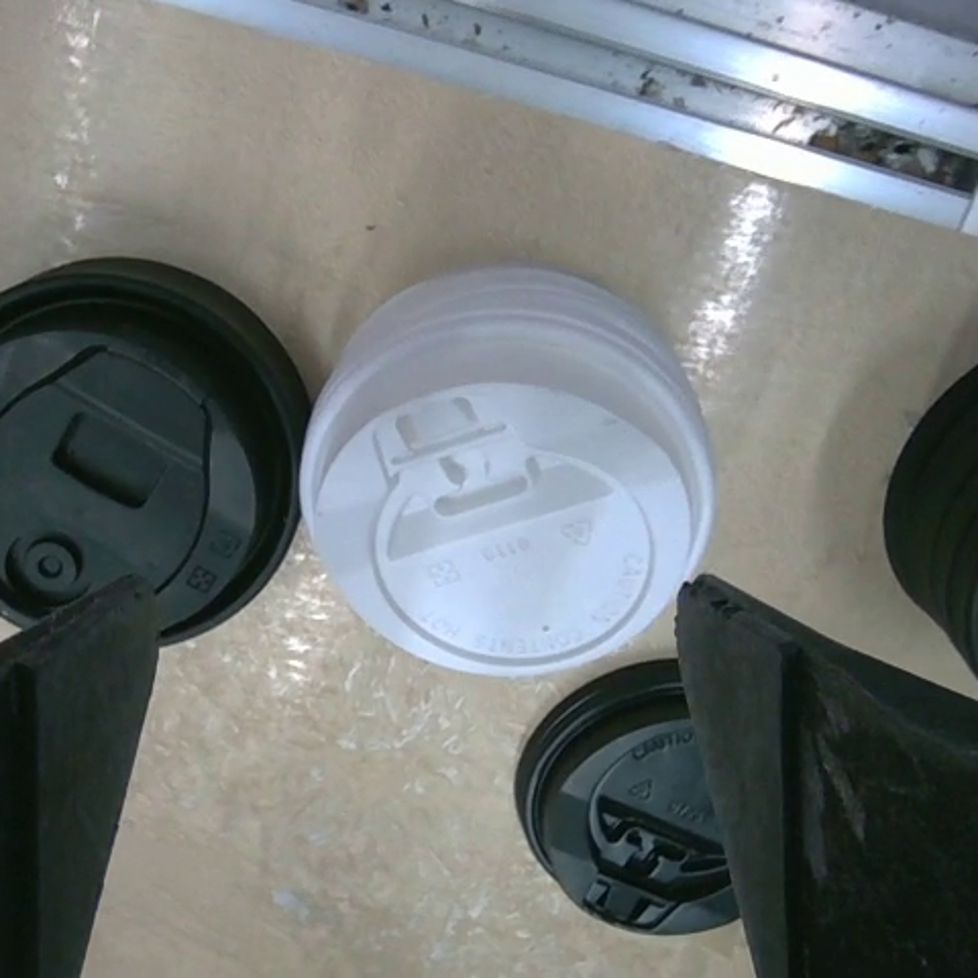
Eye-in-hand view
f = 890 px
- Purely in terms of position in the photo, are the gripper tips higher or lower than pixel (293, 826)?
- Higher.
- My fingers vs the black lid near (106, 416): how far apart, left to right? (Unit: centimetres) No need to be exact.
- Left: 6 centimetres.
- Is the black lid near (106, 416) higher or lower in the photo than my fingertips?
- Higher.
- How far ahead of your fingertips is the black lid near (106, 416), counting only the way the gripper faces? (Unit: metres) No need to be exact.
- 0.05 metres.
